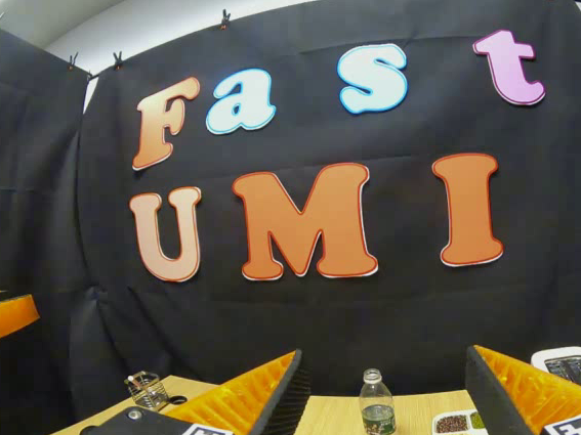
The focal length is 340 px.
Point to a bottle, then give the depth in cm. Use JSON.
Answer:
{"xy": [376, 409], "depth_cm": 46.9}

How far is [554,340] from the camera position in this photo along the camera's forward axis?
0.60 meters

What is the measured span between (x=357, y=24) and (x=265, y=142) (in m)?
0.50

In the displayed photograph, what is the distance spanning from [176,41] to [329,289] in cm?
111.9

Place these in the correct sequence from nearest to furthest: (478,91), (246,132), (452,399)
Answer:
(452,399), (478,91), (246,132)

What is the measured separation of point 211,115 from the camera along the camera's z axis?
0.93m

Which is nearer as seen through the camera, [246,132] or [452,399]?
[452,399]

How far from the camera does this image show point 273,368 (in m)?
0.13

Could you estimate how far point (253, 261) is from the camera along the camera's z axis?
850 mm

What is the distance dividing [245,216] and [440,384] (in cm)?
71.7

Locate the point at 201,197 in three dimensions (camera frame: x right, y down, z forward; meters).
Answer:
(-0.253, -0.060, 0.910)

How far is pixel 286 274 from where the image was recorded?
830 millimetres

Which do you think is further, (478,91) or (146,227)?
(146,227)

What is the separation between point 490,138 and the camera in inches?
26.85

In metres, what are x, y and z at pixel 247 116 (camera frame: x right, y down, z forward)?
(-0.135, -0.314, 0.897)

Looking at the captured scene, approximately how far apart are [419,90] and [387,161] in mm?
236

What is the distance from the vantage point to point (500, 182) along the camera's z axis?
67.2 cm

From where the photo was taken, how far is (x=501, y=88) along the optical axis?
2.206 feet
